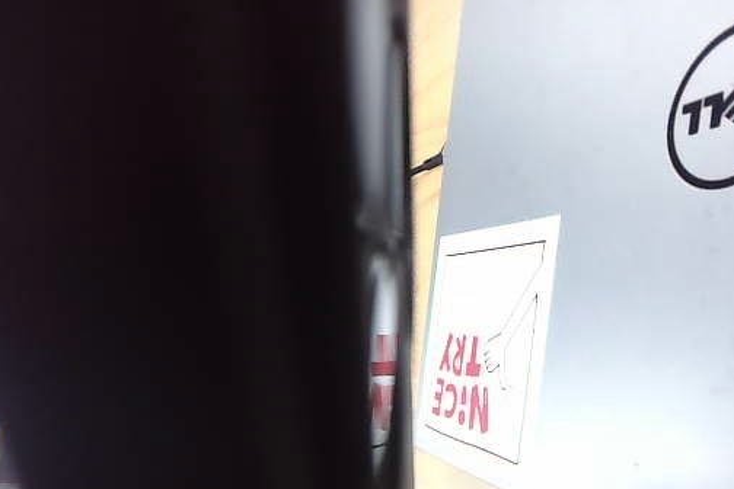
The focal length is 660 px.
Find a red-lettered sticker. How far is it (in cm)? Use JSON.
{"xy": [488, 338], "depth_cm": 25.0}
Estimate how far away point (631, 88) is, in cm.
19.2
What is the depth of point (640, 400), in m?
0.176
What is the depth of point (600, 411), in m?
0.190
